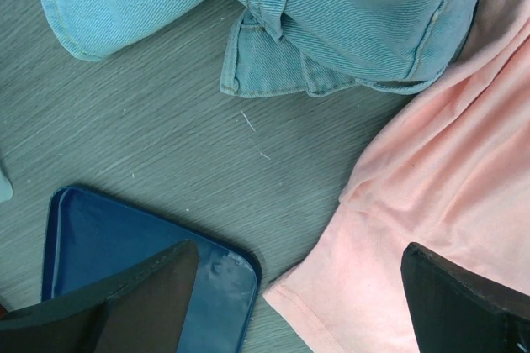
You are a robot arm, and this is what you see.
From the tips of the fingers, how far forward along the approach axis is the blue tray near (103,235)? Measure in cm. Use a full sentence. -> Counting only the direction the gripper points, the blue tray is ahead of the jaw tips by 9.4 cm.
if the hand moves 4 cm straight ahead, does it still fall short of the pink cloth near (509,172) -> yep
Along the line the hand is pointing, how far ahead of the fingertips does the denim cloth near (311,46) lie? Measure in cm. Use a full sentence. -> For the fingertips to be even with the denim cloth near (311,46), the arm must advance 9.8 cm.
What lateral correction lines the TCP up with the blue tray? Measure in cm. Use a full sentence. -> Laterally, the blue tray lies away from the gripper tips by 16.4 cm to the left.
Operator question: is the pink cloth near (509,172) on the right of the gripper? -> yep
